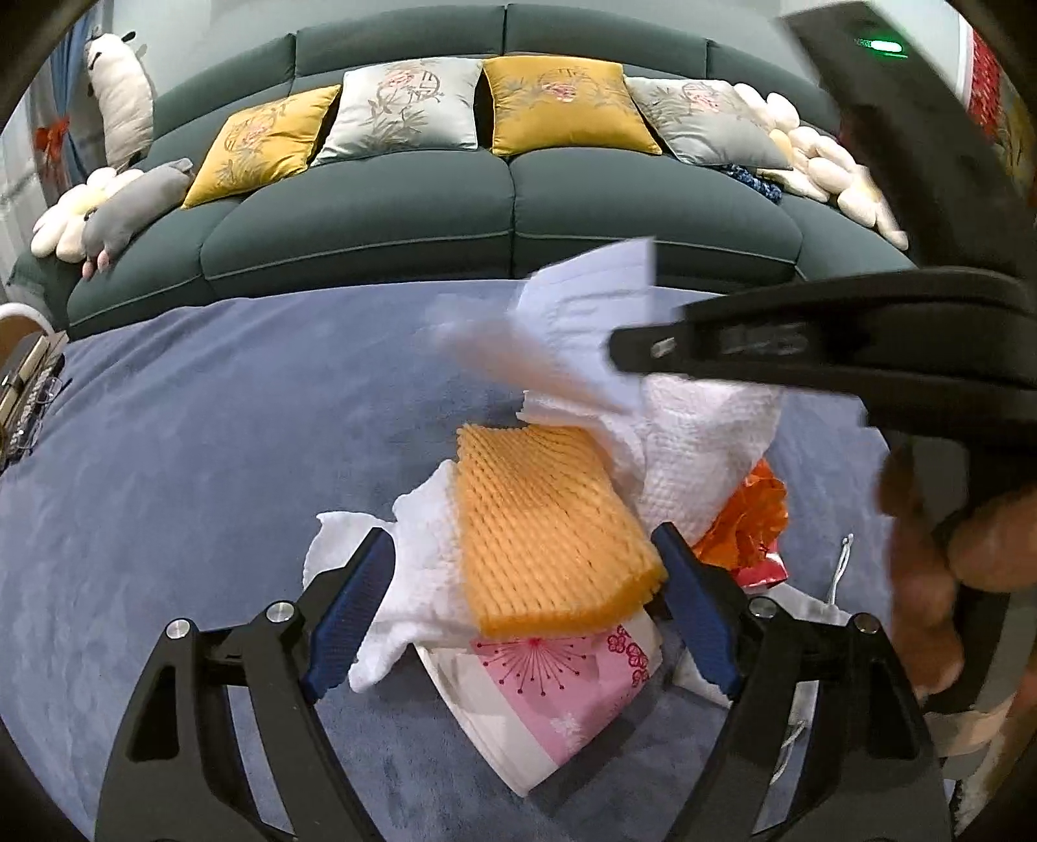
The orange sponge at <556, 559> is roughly 2.3 inches across.
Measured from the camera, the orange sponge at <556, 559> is 4.4 inches away.
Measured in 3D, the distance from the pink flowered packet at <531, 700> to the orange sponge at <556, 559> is 2.2 inches.
